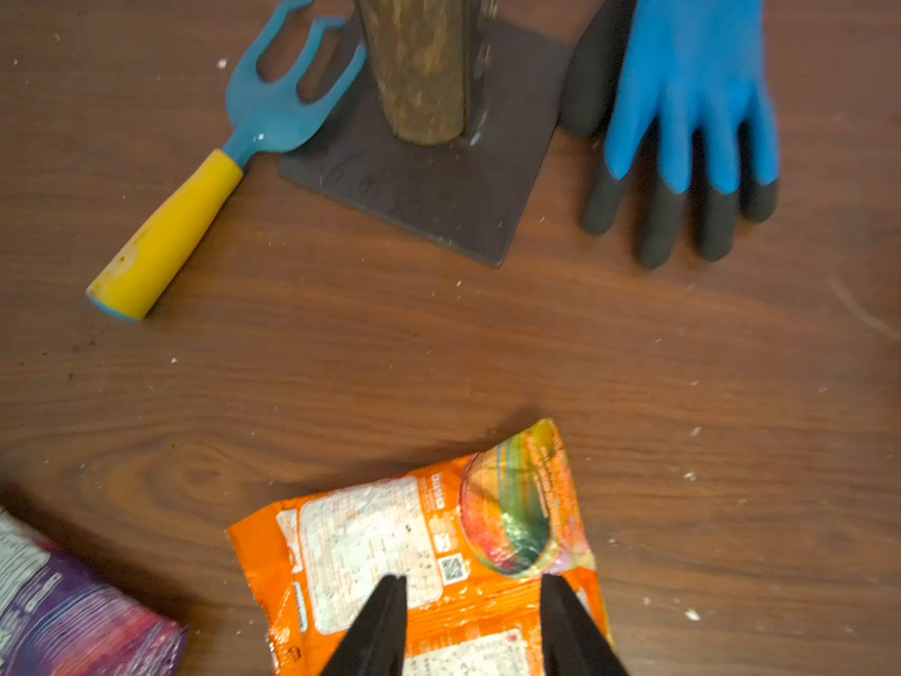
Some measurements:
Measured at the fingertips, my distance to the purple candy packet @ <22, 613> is 23.6 cm.
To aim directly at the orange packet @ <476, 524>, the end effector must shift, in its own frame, down.
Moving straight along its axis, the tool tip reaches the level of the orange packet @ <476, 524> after 7.0 cm.
